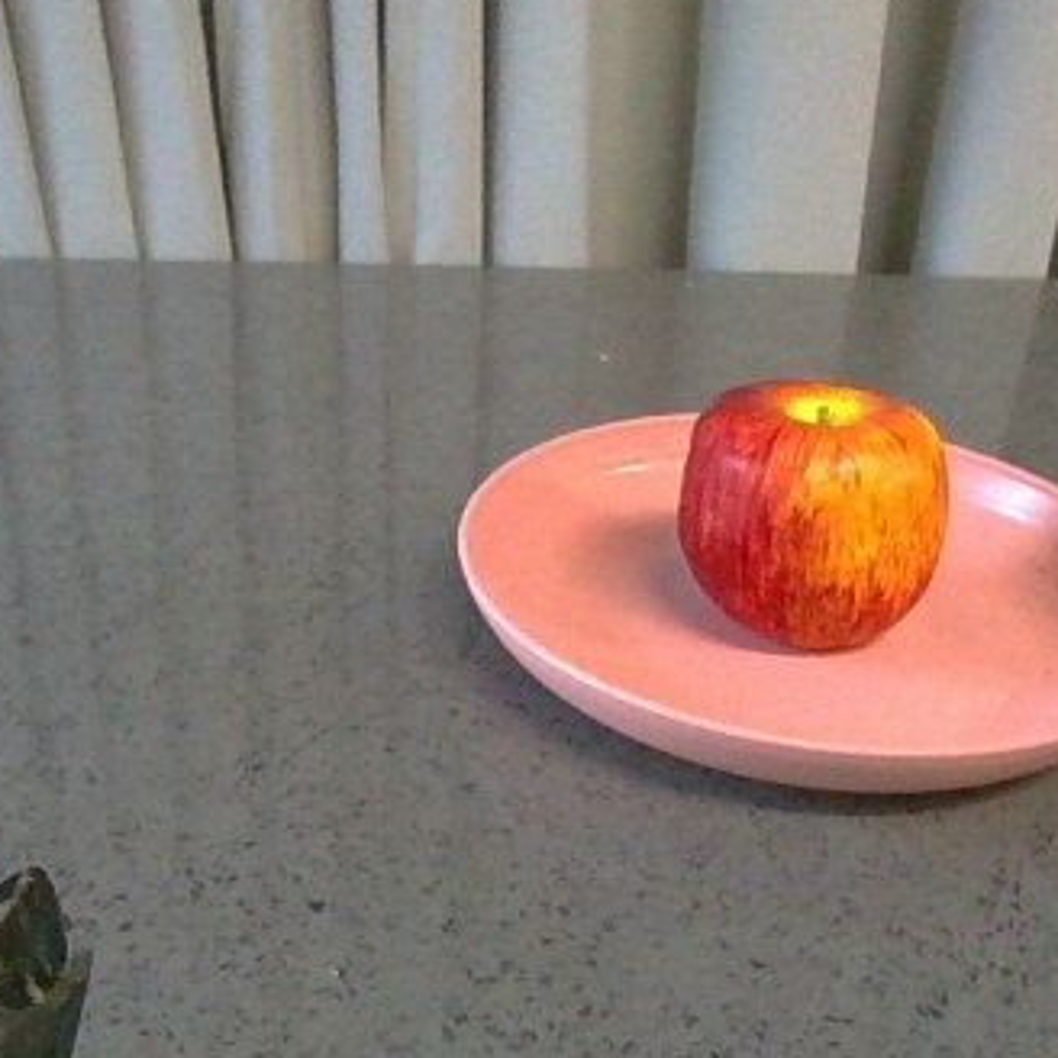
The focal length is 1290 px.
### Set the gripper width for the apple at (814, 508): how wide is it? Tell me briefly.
For the apple at (814, 508), the width is 6.8 cm.

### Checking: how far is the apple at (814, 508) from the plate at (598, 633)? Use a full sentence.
The actual distance between the apple at (814, 508) and the plate at (598, 633) is close to 7.0 cm.

